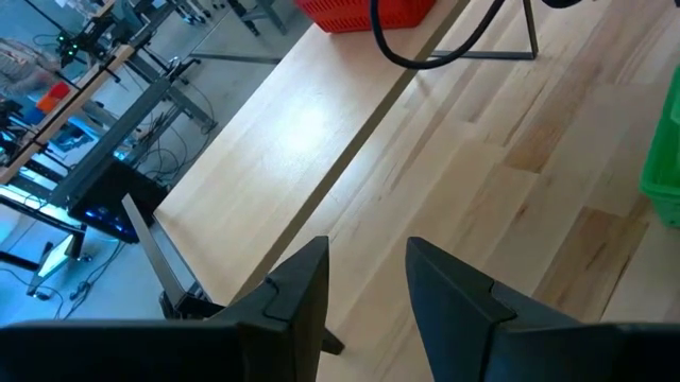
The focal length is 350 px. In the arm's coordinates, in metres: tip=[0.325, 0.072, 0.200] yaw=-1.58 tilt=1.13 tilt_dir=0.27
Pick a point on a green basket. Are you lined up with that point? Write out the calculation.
Green basket: at (660, 181)
Where the gripper would land if lowered vertically: below the image
Offset right in the image: about 0.132 m
Offset up in the image: about 0.092 m
Image right, in the arm's axes = (cos(yaw), sin(yaw)) = (cos(-1.58), sin(-1.58)) = (-0.009, -1.000)
Image up, in the arm's axes = (-sin(yaw), cos(yaw)) = (1.000, -0.009)
Move = offset right * image right + offset up * image up = 0.132 * (-0.009, -1.000) + 0.092 * (1.000, -0.009) = (0.091, -0.133) m
Target = tip + move = (0.325, 0.072) + (0.091, -0.133) = (0.416, -0.061) m
Distance to move = sqrt(0.091^2 + (-0.133)^2) = 0.161 m
Lined up (within 0.02 m)? 0.161 >= 0.02, so no
